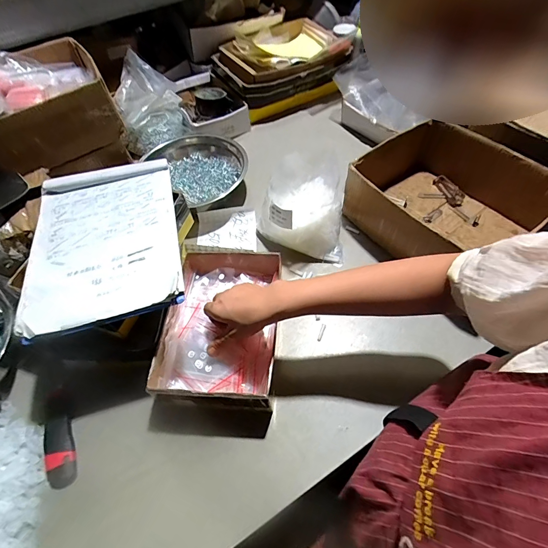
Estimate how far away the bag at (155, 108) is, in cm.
86.6
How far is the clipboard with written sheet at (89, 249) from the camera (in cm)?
51.8
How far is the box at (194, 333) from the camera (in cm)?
54.8
